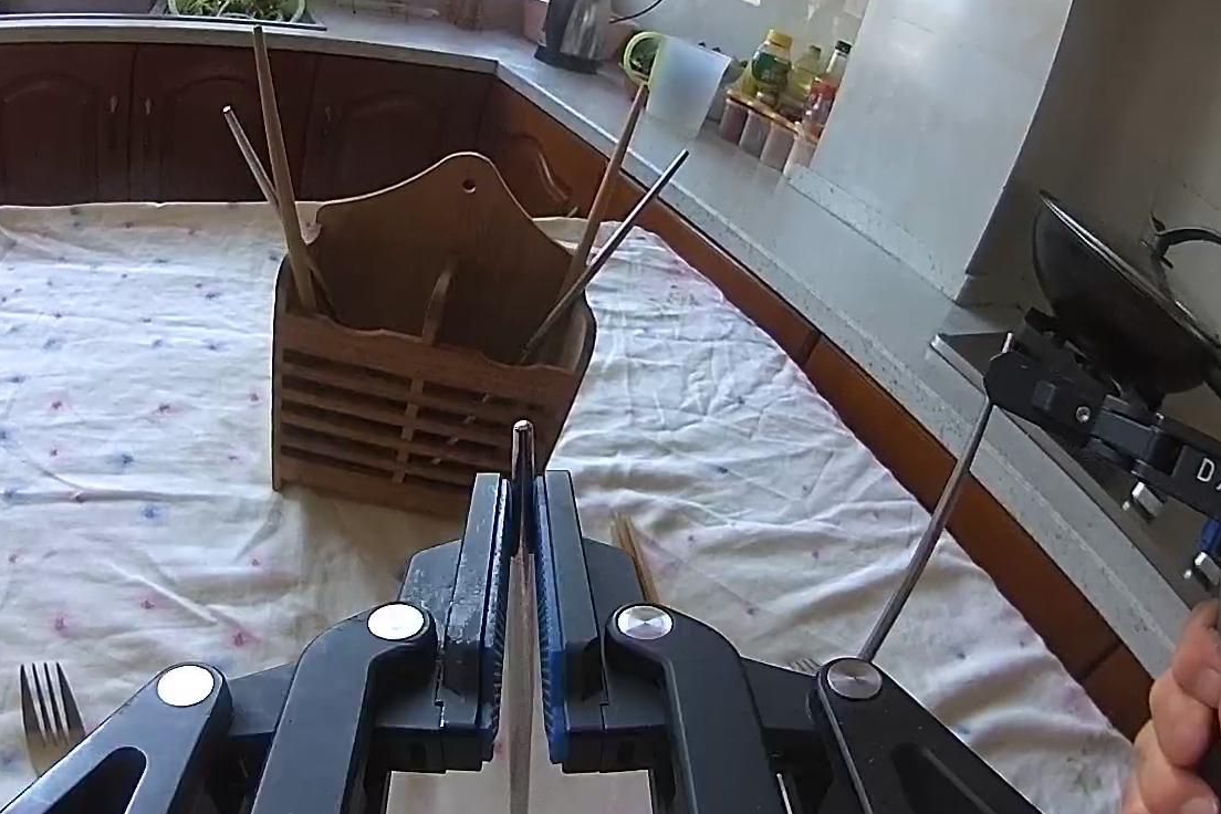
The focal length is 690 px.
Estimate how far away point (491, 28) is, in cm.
167.6
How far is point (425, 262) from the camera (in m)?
0.350
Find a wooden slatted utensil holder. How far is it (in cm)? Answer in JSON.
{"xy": [402, 393], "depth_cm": 31.9}
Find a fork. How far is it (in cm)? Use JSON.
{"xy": [45, 697], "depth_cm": 20.0}
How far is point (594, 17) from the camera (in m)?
1.400
